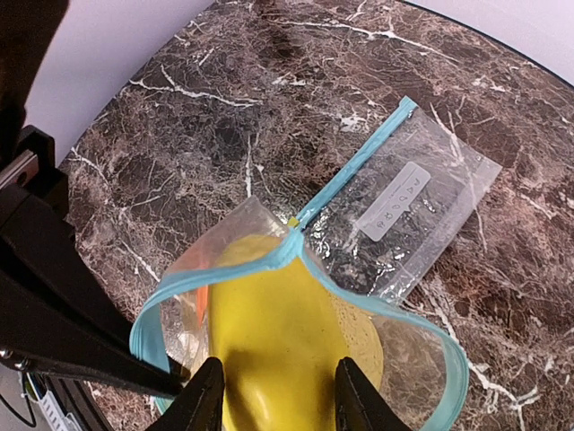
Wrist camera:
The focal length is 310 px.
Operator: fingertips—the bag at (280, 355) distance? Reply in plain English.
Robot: The Euclidean distance from the gripper fingertips to the bag at (280, 355) is 0.7 centimetres.
